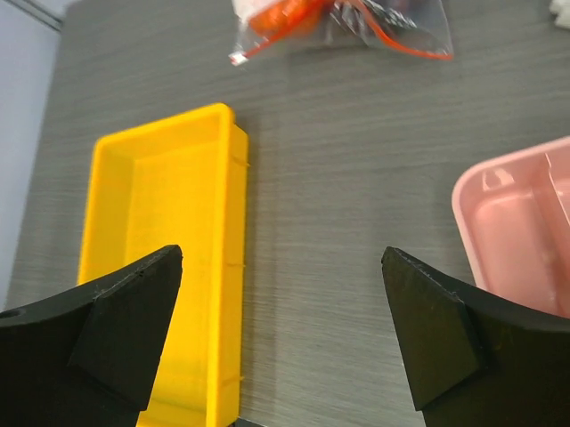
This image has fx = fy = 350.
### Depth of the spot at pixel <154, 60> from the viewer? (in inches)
22.8 inches

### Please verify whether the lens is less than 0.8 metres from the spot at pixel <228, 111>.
yes

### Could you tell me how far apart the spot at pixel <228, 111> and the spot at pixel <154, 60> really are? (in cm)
27.5 centimetres

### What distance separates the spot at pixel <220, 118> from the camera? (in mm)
415 millimetres

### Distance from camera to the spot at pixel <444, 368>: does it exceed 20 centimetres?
no

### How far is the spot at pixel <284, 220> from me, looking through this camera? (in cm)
40.6 centimetres

